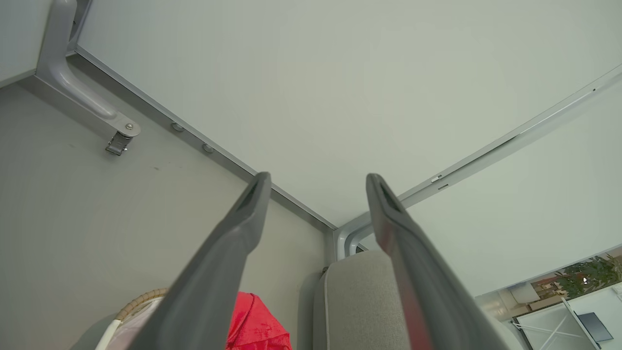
Q1. Based on this photo, what's the distance between the red clothing at [252, 321] and the spot at [132, 267] in centimeters? Leave out the unit.
A1. 28.5

Q2. closer to camera: the red clothing at [252, 321] or the spot at [394, 310]?
A2. red clothing at [252, 321]

Q3. Not the pixel distance, the real one: how far is the spot at [394, 310] from the spot at [101, 309] in centimeters? Leave out the unit.
A3. 58.6

Q4. Find the distance between the spot at [482, 50] and the camera. Measure in centimeters. Leave out the unit.
A4. 54.7

Q5. How far back from the lens is the spot at [273, 148] in centimeters? Leave out the unit.
A5. 74.0

Q6. Tell me the distance from the camera to the spot at [558, 197]. Measure in centimeters. Leave out the unit.
A6. 85.1

Q7. how far between the spot at [482, 50] and the spot at [273, 148]
Measure in centimeters. Leave out the unit.
A7. 60.0

